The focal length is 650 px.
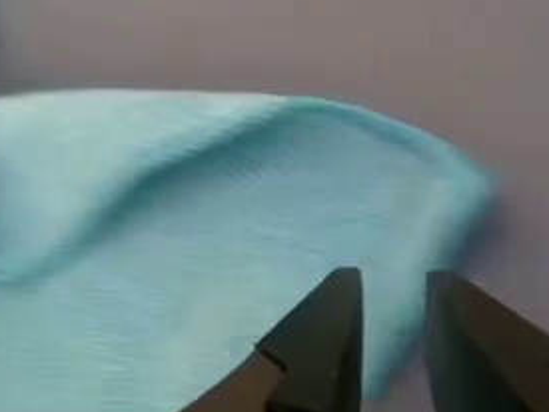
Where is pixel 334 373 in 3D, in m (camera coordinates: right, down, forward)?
(0.007, 0.018, 0.069)

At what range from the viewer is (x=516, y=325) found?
0.080 meters

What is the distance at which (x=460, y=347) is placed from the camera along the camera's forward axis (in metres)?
0.084

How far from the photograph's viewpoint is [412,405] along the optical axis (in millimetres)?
155

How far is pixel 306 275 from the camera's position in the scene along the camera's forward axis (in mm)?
159

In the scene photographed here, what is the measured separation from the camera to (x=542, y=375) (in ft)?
0.220

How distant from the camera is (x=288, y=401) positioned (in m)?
0.063

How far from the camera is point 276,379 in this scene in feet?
0.221

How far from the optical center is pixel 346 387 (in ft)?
0.253

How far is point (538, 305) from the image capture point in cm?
14.4

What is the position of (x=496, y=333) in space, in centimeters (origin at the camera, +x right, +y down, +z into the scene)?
(2.7, 1.6, 7.8)

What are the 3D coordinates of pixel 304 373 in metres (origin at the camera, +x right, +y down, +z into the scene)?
(0.003, 0.018, 0.069)
